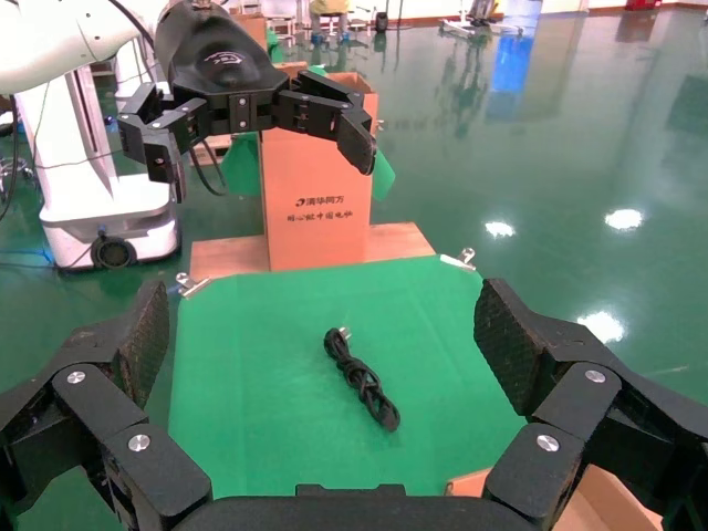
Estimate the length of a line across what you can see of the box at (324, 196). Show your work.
True size ≈ 41.5 cm
Endpoints: (264, 200), (371, 193)
Size in the image = √((371 − 264)² + (200 − 193)²) = 107 px
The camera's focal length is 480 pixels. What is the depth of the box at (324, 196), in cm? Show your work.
Depth = focal length × true size / size in the image = 480 × 41.5 / 107 = 186.2 cm
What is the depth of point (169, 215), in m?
2.360
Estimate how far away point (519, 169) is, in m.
2.709
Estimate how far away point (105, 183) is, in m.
2.146
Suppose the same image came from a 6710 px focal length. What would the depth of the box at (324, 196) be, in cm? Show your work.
Depth = focal length × true size / size in the image = 6710 × 41.5 / 107 = 2602.5 cm
